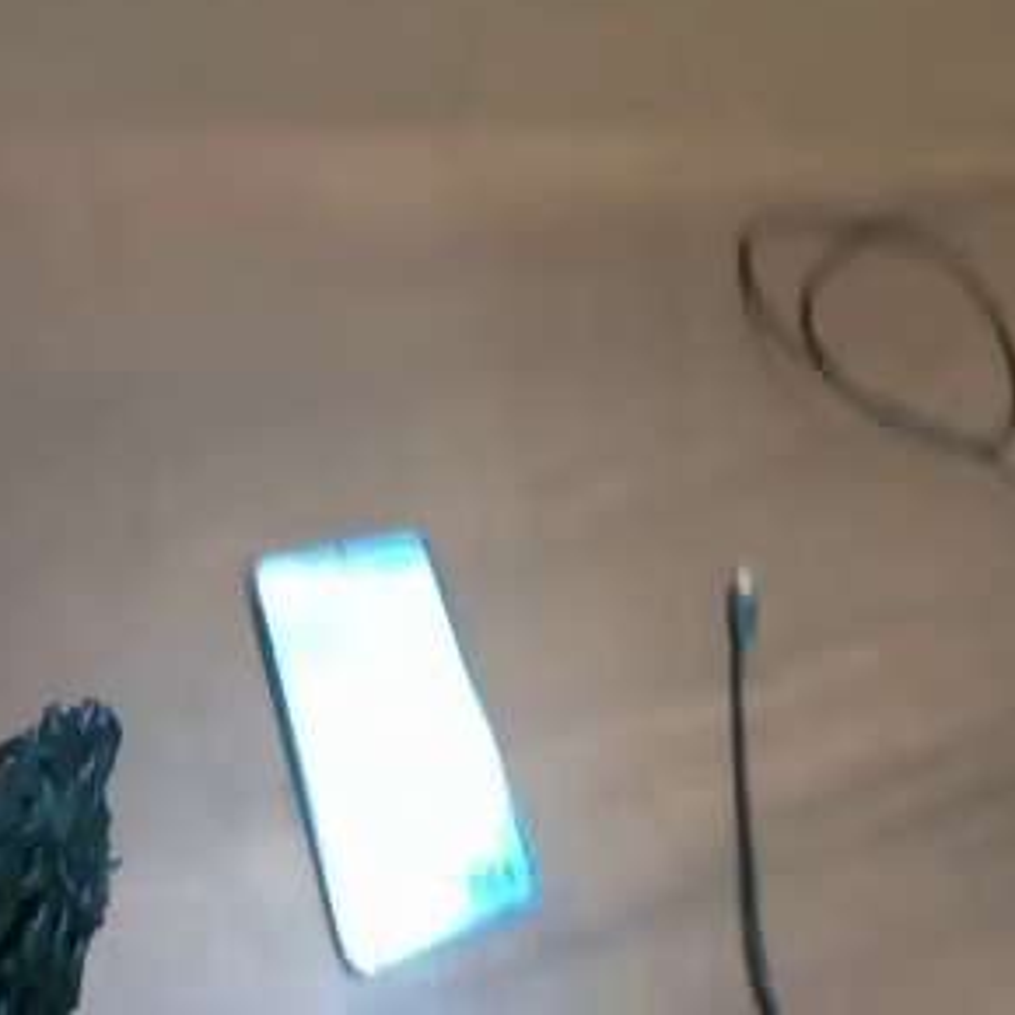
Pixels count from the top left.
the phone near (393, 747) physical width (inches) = 3.1
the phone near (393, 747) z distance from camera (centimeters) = 44.5
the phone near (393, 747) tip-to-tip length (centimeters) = 16.5
